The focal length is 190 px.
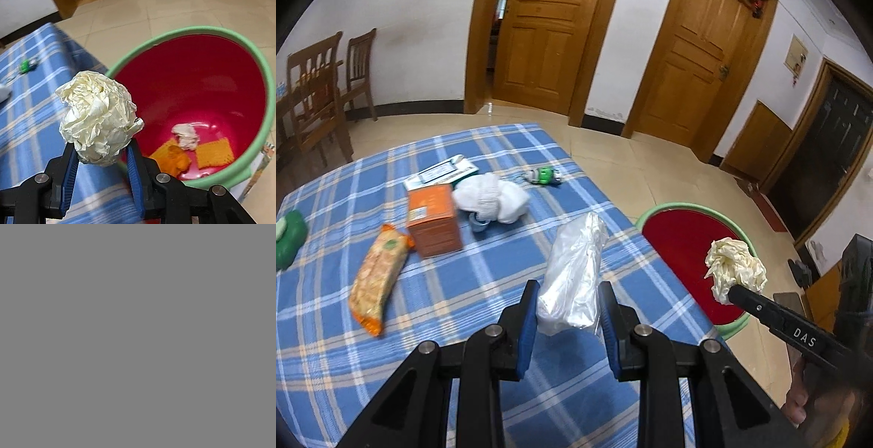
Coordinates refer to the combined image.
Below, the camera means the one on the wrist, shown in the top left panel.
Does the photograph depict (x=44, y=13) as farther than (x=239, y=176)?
Yes

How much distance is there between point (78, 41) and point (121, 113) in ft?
4.782

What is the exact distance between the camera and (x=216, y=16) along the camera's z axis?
1.130 metres

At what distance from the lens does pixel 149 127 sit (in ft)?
1.359

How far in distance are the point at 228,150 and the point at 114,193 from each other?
0.320 m

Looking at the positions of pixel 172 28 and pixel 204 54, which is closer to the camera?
pixel 204 54

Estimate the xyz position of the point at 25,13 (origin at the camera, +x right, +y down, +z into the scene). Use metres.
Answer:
(-1.223, -1.103, 1.580)

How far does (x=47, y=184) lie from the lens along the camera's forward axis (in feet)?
0.232

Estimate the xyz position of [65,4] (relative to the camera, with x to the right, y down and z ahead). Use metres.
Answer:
(-0.731, -1.148, 1.622)

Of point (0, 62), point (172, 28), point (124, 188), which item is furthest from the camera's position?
point (172, 28)

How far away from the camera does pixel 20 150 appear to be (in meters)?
0.193

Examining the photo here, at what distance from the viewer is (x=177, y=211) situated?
0.207ft

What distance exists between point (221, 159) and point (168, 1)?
1.436m

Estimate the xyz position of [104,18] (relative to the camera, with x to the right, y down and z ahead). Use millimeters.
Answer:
(-276, -823, 1472)

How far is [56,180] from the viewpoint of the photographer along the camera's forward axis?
0.246 feet

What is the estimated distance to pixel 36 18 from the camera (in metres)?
1.667

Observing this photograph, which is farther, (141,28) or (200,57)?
(141,28)

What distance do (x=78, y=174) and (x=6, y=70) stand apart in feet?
1.046

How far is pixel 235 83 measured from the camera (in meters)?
0.284

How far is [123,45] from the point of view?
118.3 cm

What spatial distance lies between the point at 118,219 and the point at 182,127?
0.328 meters

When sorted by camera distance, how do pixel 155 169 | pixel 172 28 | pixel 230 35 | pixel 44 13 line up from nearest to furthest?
1. pixel 155 169
2. pixel 230 35
3. pixel 172 28
4. pixel 44 13

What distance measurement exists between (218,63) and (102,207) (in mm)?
277
